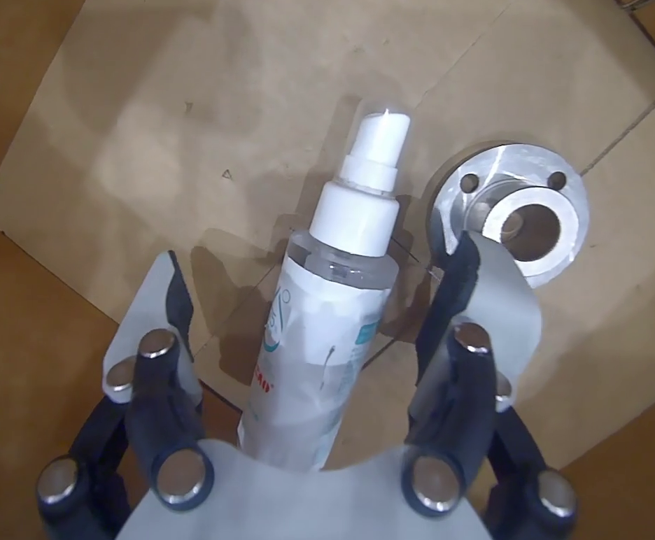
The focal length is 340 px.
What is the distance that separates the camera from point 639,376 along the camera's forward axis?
0.14 metres

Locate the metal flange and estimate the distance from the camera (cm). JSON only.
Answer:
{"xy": [520, 210], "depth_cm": 12.1}

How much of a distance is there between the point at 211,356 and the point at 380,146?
11.2 cm

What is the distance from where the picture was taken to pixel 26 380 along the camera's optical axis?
118 millimetres

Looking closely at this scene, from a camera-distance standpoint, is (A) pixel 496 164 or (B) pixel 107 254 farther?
(B) pixel 107 254

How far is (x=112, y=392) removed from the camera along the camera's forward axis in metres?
0.08

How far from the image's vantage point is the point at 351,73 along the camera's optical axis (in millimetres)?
107

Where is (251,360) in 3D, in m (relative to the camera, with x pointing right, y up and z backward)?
(-0.035, -0.040, -0.148)

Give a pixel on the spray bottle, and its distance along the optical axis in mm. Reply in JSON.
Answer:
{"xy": [306, 354], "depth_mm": 107}

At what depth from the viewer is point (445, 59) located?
0.10 meters

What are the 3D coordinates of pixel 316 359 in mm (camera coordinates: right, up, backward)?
(-5, -29, -107)

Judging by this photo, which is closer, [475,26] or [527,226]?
[475,26]

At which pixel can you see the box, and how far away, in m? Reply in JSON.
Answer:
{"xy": [159, 102], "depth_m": 0.113}

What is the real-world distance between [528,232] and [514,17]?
72 millimetres

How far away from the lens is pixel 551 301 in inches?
5.18

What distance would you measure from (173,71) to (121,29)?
0.074 feet

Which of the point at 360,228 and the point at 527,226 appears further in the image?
the point at 527,226

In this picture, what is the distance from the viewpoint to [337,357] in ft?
0.35

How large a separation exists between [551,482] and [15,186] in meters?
0.20

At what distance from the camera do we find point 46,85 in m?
0.11
